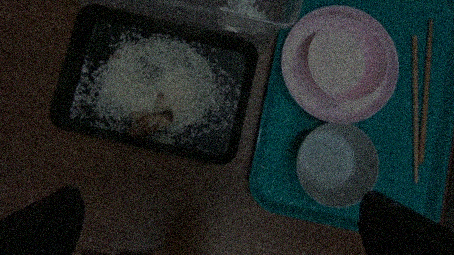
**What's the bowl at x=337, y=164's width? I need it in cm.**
~11.5 cm

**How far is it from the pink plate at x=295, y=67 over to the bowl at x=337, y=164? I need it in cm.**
~16.5 cm

